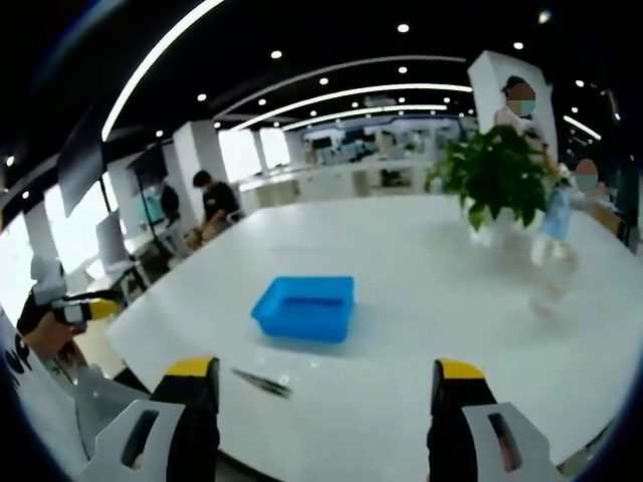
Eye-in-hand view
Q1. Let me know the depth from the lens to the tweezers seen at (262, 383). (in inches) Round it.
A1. I'd estimate 11 inches.

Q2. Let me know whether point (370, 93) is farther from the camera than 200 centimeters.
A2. Yep

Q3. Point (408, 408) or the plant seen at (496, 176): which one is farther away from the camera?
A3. The farther one is the plant seen at (496, 176).

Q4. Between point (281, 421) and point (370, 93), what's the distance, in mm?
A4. My estimate is 5678 millimeters.

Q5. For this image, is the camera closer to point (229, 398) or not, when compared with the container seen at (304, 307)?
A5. Yep

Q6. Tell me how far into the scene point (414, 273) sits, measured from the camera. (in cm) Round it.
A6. 46 centimeters, roughly.

